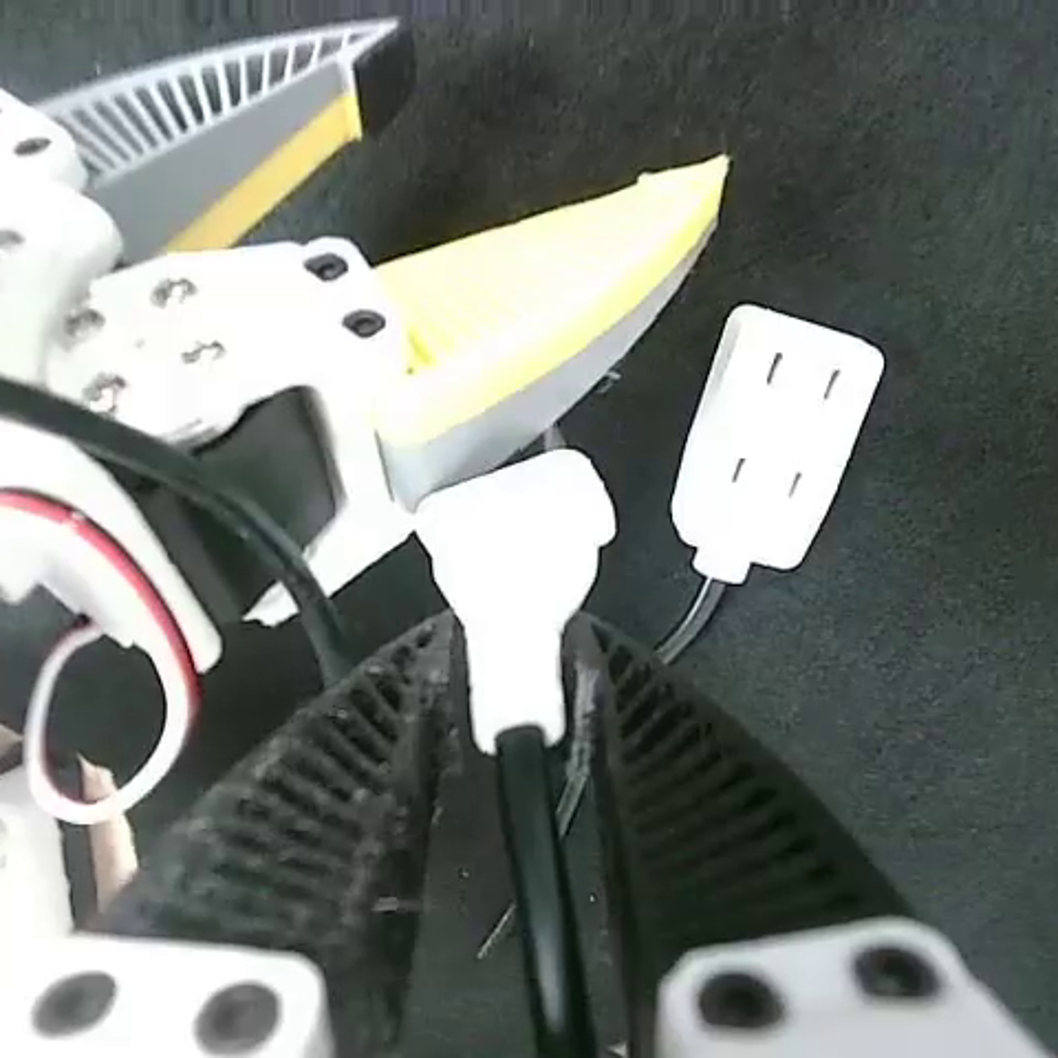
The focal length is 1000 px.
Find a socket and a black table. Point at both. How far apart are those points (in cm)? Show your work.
Socket: pixel (781, 441), depth: about 19.9 cm
Black table: pixel (1032, 662), depth: about 23.5 cm
Gap across the image: about 8.2 cm
Depth gap = 23.5 - 19.9 = 3.6 cm
Total distance = sqrt(gap across the image^2 + depth gap^2) = sqrt(8.2^2 + 3.6^2) = 9.0 cm
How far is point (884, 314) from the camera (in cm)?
21.0
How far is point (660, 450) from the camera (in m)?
0.222
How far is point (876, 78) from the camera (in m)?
0.194
